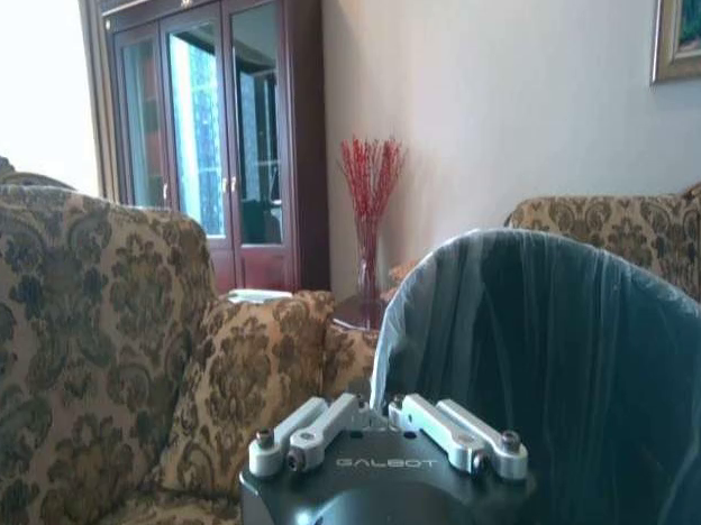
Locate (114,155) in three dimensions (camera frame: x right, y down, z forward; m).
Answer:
(-1.688, -0.576, 2.628)

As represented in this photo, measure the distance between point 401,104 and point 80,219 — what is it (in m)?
1.808

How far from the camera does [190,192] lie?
98.05 inches

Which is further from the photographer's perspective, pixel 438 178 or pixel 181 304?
pixel 438 178

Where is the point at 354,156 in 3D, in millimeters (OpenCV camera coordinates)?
(26, -466, 2129)

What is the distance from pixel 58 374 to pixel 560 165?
2171mm

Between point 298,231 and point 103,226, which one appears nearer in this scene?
point 103,226

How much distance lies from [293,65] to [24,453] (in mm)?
1827

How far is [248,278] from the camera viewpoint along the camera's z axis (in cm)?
230.7

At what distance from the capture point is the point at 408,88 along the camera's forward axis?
2230 millimetres

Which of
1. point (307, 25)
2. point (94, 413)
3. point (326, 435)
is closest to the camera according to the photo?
point (326, 435)

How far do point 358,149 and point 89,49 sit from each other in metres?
1.985

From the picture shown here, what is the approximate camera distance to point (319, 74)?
2370 mm

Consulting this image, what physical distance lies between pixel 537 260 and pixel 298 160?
2.004 m

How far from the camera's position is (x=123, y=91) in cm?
261.7

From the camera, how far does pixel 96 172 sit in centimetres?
259.5

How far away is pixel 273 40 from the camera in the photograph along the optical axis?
6.958ft

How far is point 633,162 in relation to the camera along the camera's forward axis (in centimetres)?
180.9

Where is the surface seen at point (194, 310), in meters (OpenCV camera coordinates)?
(-0.462, 0.106, 1.090)

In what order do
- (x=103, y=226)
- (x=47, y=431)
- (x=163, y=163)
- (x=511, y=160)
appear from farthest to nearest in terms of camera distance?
(x=163, y=163)
(x=511, y=160)
(x=103, y=226)
(x=47, y=431)

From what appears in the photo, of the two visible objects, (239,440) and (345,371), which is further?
(345,371)

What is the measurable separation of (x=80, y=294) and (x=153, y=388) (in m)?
0.240

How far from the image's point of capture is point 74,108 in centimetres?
248.5
